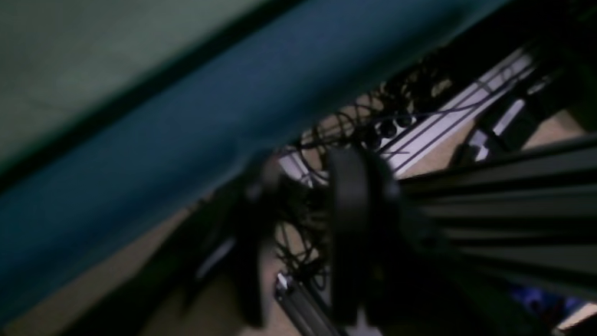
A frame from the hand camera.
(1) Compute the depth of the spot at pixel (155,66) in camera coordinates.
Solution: Approximately 15.9 centimeters
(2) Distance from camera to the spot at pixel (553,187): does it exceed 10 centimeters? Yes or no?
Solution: Yes
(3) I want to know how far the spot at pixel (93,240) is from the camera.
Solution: Approximately 15.5 centimeters
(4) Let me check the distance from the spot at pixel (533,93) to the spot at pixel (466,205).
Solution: Approximately 88.4 centimeters
